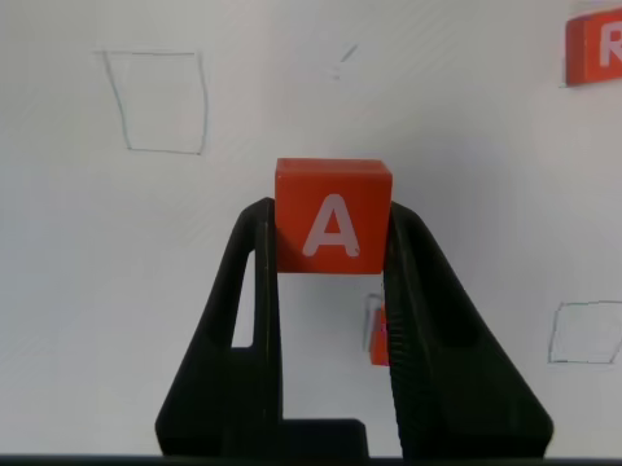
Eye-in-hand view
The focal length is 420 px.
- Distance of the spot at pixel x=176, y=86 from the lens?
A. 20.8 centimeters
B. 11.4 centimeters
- A
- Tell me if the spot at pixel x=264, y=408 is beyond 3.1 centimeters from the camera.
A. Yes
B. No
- A
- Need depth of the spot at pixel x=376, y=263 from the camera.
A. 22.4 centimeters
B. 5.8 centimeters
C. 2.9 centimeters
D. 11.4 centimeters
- D
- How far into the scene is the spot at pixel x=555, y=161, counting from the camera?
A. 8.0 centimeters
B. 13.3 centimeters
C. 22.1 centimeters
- C
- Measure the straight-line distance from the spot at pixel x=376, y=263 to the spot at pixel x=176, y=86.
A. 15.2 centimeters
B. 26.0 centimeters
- A
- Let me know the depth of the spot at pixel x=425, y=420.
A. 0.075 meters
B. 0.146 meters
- A
